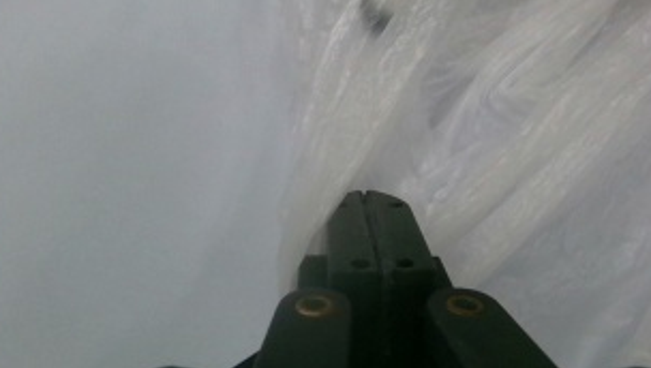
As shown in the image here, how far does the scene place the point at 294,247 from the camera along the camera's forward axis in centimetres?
10.9

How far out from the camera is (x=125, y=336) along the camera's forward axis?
11.4cm

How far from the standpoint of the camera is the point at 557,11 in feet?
0.490

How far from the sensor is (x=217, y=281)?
0.118 m

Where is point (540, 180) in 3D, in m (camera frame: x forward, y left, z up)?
(0.127, -0.058, 0.001)

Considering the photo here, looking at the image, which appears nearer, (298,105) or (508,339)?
(508,339)

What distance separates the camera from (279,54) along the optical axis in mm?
135

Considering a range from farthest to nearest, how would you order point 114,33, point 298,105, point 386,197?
point 114,33, point 298,105, point 386,197

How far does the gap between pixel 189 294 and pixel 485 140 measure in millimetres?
90

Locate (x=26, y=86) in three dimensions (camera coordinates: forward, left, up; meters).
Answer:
(0.138, 0.090, 0.029)

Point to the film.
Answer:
(527, 138)

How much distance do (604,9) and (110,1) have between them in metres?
0.159

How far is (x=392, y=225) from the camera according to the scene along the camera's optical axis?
3.55 inches

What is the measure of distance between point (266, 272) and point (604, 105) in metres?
0.110

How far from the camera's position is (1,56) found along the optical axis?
0.142m

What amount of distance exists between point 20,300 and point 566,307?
13.9 centimetres

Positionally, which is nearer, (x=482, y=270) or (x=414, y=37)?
(x=482, y=270)

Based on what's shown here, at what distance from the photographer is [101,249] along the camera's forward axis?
0.397 ft
